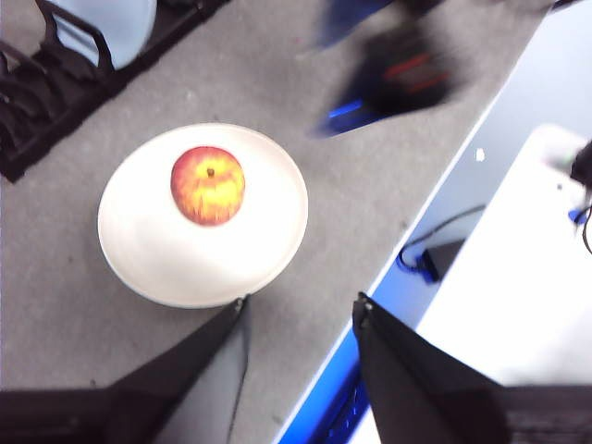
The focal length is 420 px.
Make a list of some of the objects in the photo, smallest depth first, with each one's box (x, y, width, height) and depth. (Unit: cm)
1. red apple: [170, 146, 75, 80]; 38.9 cm
2. white plate: [98, 124, 210, 184]; 40.5 cm
3. white plate: [50, 0, 107, 69]; 46.5 cm
4. black dish rack: [0, 0, 228, 182]; 47.3 cm

